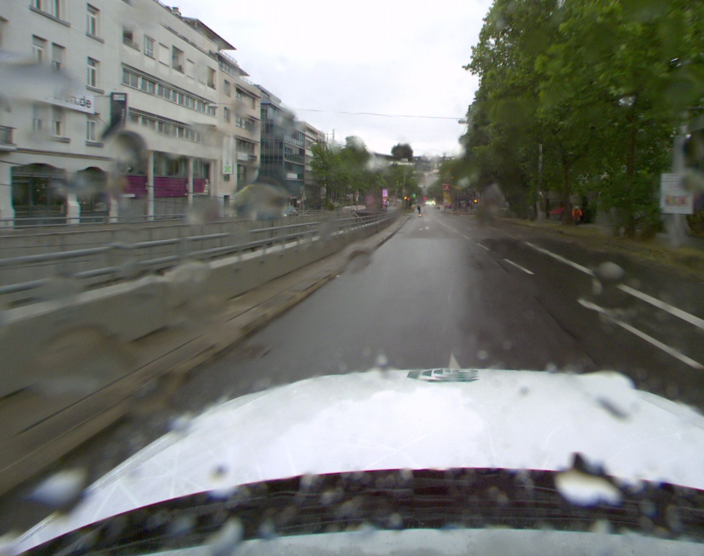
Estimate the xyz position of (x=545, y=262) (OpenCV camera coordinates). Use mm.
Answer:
(5495, -396, 11589)

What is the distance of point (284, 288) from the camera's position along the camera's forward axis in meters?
8.02

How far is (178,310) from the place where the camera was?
19.0 ft

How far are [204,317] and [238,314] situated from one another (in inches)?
16.7

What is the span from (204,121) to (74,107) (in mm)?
17457

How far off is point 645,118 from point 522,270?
5077mm

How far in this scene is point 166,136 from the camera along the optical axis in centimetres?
3945

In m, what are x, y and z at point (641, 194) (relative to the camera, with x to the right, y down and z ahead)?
(9.51, -2.58, 12.48)

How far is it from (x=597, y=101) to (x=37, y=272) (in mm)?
16695

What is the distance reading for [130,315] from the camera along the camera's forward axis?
5116 millimetres

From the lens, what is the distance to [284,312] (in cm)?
700

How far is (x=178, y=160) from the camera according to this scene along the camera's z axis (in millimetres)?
49479

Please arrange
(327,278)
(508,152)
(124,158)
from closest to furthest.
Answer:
(327,278) → (508,152) → (124,158)

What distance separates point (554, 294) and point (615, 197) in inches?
341

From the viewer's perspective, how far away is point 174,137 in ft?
134

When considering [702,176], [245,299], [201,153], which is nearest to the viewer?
[245,299]

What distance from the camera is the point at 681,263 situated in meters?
9.36

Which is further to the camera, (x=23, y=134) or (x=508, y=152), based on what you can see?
(x=508, y=152)

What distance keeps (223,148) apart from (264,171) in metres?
25.0

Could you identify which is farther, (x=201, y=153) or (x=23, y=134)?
(x=201, y=153)

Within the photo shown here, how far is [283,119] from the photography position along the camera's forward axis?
7195 centimetres

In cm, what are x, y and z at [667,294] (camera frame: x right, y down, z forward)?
(544, 35, 672)

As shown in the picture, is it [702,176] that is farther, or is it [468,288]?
[702,176]
